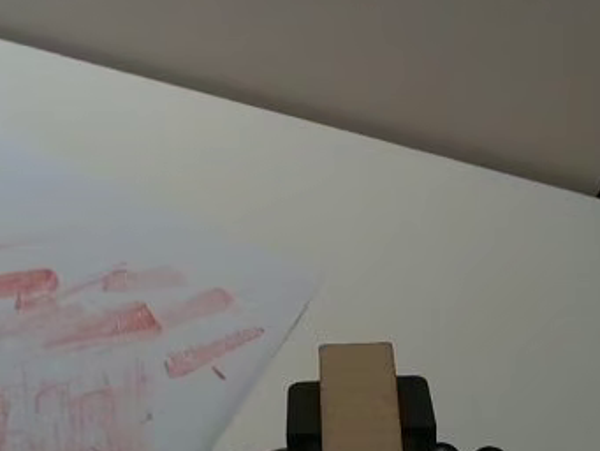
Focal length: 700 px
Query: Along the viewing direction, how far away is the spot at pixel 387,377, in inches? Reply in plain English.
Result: From the lens, the spot at pixel 387,377 is about 6.0 in away.
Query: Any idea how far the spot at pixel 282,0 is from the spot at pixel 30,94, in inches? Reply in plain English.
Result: In the real scene, the spot at pixel 282,0 and the spot at pixel 30,94 are separated by 5.8 in, point to point.
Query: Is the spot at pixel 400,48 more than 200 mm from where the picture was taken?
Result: Yes
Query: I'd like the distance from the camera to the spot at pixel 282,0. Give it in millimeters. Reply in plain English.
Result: The spot at pixel 282,0 has a depth from the camera of 344 mm.
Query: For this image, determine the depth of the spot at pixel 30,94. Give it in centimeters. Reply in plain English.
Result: In camera coordinates, the spot at pixel 30,94 has a depth of 38.3 cm.
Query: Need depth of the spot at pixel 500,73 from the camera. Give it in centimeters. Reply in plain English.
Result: The spot at pixel 500,73 appears at a camera distance of 32.5 cm.
